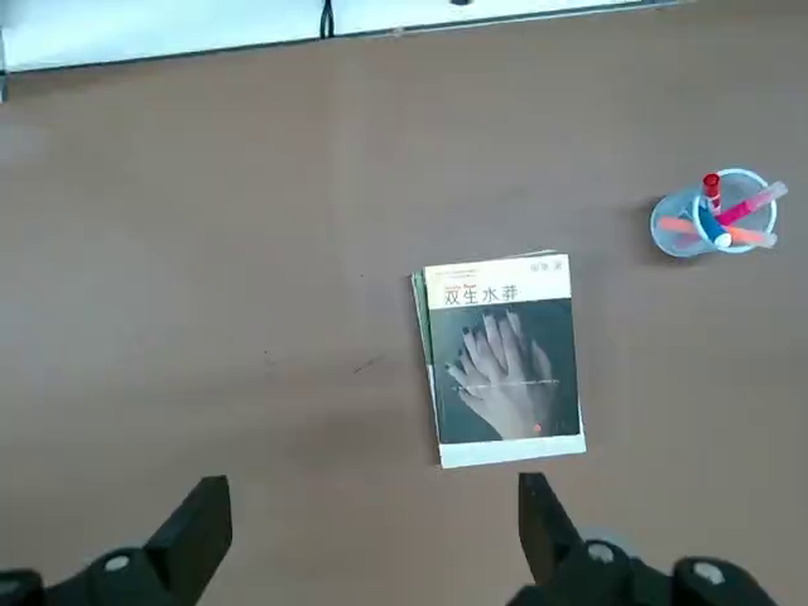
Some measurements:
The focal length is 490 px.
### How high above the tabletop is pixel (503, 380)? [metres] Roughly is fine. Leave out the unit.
0.05

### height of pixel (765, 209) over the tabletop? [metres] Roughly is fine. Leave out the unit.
0.08

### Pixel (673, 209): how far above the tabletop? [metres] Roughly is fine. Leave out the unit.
0.03

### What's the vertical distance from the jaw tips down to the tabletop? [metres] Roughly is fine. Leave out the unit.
0.47

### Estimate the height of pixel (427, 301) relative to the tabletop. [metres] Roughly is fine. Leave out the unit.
0.05

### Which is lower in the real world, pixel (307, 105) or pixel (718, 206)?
pixel (307, 105)

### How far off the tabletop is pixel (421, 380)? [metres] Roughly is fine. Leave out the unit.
0.00

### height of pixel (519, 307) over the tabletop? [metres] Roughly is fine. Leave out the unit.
0.06

